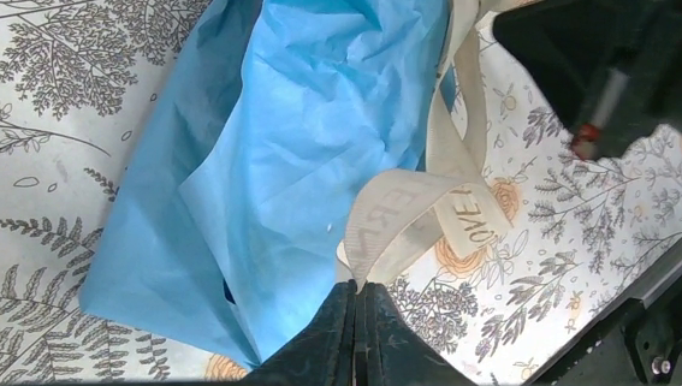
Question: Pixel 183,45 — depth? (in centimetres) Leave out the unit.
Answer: 22.6

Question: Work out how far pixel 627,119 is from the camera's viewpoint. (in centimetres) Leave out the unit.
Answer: 19.2

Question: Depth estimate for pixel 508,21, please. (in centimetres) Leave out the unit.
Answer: 25.7

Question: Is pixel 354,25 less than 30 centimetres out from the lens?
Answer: yep

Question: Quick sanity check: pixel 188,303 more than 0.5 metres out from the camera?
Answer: nope

